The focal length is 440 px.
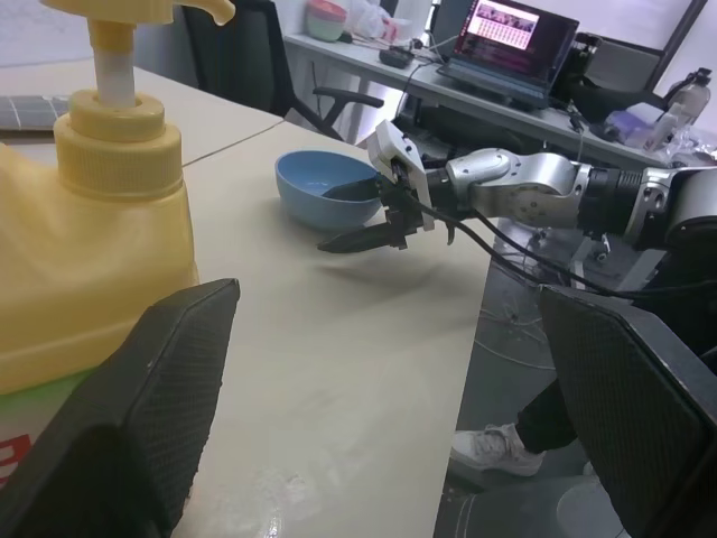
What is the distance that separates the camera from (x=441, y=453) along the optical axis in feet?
0.93

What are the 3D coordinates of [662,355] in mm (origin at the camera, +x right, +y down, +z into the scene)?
(45, 13, 65)

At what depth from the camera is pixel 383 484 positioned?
0.845 ft

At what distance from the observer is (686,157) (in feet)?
4.21

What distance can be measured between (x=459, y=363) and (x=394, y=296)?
8.6 centimetres

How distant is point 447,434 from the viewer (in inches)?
11.75

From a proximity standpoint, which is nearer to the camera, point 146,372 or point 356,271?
point 146,372

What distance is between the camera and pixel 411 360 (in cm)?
34.8

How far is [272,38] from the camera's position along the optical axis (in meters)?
1.18

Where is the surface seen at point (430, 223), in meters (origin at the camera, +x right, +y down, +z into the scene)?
(0.067, -0.043, 0.416)

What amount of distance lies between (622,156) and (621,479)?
1343mm

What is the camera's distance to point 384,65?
53.07 inches

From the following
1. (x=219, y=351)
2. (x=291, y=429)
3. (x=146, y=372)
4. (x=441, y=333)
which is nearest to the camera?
(x=146, y=372)

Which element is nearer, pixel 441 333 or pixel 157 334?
pixel 157 334

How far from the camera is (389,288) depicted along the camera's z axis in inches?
16.32

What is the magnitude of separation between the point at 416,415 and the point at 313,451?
7.9 cm

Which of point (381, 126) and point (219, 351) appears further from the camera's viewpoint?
point (381, 126)

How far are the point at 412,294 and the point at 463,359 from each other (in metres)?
0.08

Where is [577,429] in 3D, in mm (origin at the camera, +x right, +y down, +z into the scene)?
(39, 29, 80)

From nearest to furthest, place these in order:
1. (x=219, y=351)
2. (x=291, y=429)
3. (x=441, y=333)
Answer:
(x=219, y=351), (x=291, y=429), (x=441, y=333)

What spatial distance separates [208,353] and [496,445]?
1179 mm

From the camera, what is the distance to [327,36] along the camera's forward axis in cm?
143.6

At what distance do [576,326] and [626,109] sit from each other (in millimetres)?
1452
